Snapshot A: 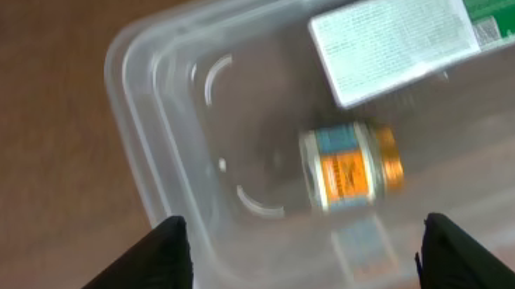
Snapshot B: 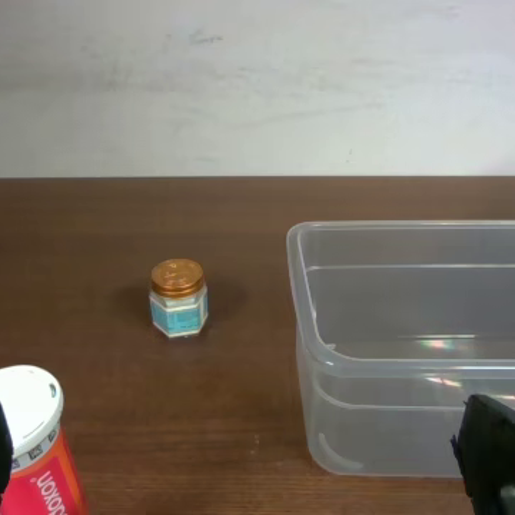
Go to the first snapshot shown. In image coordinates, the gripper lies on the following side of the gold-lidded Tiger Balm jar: left.
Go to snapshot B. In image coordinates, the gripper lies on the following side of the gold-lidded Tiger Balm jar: right.
